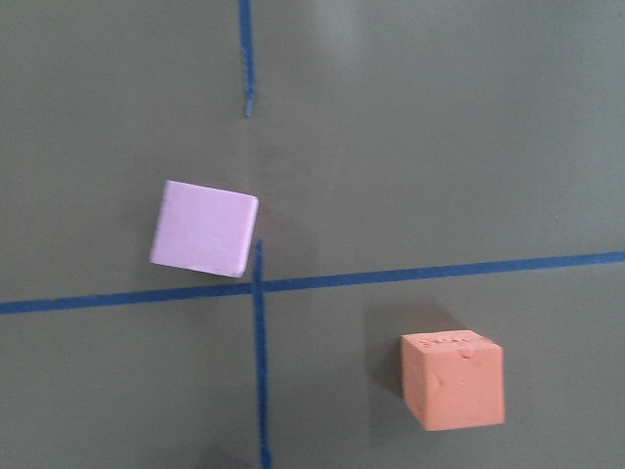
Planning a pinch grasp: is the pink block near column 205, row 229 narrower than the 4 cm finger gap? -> No.
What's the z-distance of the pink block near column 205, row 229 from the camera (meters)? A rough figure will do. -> 0.32 m, roughly.
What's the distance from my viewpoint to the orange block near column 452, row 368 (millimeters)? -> That's 343 mm.
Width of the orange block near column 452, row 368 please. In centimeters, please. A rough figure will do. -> It measures about 8 cm.
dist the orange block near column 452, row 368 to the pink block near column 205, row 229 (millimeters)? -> approx 211 mm
